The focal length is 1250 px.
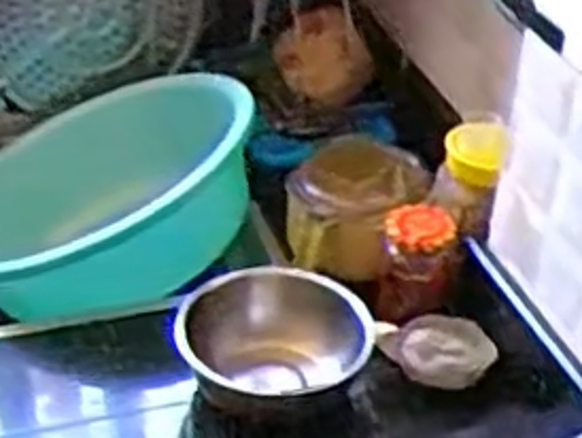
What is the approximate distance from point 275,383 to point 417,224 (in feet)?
0.658

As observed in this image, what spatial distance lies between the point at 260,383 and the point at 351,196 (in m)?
0.253

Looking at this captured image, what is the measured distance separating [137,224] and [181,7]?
35.4cm

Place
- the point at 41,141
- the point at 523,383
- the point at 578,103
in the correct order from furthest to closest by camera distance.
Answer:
the point at 41,141, the point at 523,383, the point at 578,103

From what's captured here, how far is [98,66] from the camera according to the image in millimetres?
1458

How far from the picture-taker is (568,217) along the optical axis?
41.03 inches

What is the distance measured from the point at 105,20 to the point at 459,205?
1.584 ft

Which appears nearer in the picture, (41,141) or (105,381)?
(105,381)

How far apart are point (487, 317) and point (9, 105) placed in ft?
2.024

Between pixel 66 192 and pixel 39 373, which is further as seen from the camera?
pixel 66 192

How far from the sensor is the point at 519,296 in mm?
1124

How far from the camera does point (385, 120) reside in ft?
4.798

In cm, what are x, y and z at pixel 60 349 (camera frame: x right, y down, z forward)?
(-21.7, 12.3, 117.0)

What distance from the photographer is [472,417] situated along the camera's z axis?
1098 mm

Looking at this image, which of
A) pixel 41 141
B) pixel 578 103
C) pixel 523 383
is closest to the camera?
pixel 578 103

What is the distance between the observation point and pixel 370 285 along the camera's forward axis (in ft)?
4.116

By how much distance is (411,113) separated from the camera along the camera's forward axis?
4.738 feet

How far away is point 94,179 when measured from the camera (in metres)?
1.361

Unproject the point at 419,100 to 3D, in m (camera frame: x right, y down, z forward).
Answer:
(0.144, -0.132, 1.427)

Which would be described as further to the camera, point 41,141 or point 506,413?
point 41,141

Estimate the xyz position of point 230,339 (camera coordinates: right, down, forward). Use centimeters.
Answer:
(-5.7, 11.2, 116.6)

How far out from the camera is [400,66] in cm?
140.4

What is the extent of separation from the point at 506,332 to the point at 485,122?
0.654ft
